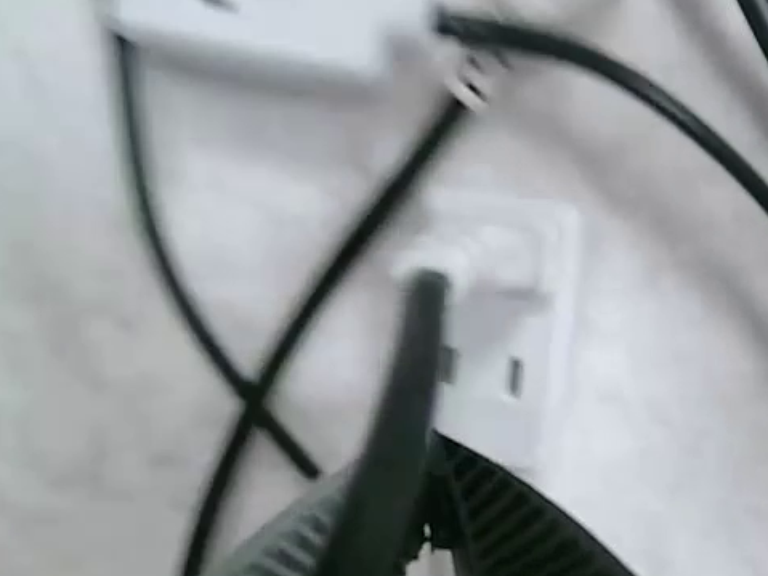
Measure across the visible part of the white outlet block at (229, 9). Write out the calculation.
Real span ≈ 5.3 cm
Edges: (109, 9), (400, 9)
Apparent span = 400 - 109 = 291 px
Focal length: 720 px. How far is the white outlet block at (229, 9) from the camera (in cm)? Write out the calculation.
Depth = focal length * real span / apparent span = 720 * 5.3 / 291 = 13.1 cm
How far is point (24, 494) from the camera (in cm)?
17.0
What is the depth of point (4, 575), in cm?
17.3
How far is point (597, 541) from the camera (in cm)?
10.1
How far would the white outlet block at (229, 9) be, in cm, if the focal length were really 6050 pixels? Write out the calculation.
Depth = focal length * real span / apparent span = 6050 * 5.3 / 291 = 110.2 cm
